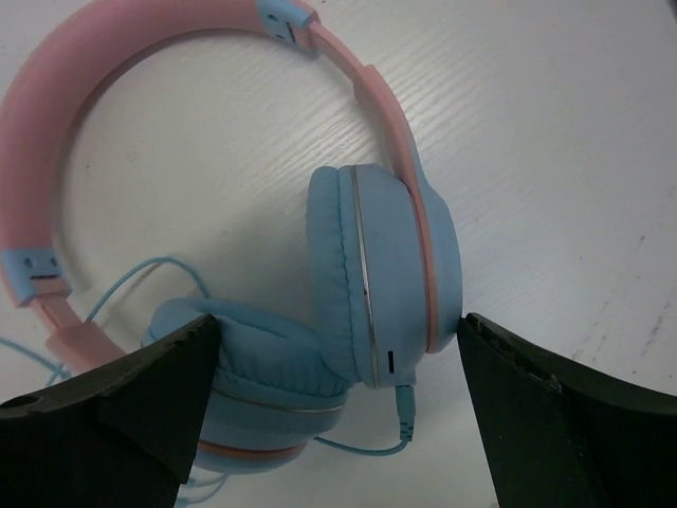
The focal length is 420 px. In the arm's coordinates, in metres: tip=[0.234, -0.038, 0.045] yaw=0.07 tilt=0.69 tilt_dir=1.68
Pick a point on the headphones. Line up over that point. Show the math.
Headphones: pixel (379, 227)
Where the gripper would land: (334, 320)
Error right in the picture ~ 0.015 m
Error up in the picture ~ 0.034 m
Picture right, in the arm's axes = (cos(yaw), sin(yaw)) = (cos(0.07), sin(0.07)) = (0.998, 0.070)
Picture up, in the arm's axes = (-sin(yaw), cos(yaw)) = (-0.070, 0.998)
Move = error right * picture right + error up * picture up = 0.015 * (0.998, 0.070) + 0.034 * (-0.070, 0.998) = (0.013, 0.035) m
Target = tip + move = (0.234, -0.038) + (0.013, 0.035) = (0.247, -0.003) m
Distance to move = sqrt(0.013**2 + 0.035**2) = 0.037 m
Lined up before moving (within 0.02 m)? 0.037 >= 0.02, so no
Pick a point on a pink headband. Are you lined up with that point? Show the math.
Pink headband: pixel (104, 34)
Where the gripper would land: (334, 320)
Error right in the picture ~ -0.099 m
Error up in the picture ~ 0.112 m
Picture right, in the arm's axes = (cos(yaw), sin(yaw)) = (cos(0.07), sin(0.07)) = (0.998, 0.070)
Picture up, in the arm's axes = (-sin(yaw), cos(yaw)) = (-0.070, 0.998)
Move = error right * picture right + error up * picture up = -0.099 * (0.998, 0.070) + 0.112 * (-0.070, 0.998) = (-0.107, 0.105) m
Target = tip + move = (0.234, -0.038) + (-0.107, 0.105) = (0.127, 0.067) m
Distance to move = sqrt((-0.107)**2 + 0.105**2) = 0.150 m
Lined up (within 0.02 m)? 0.150 >= 0.02, so no
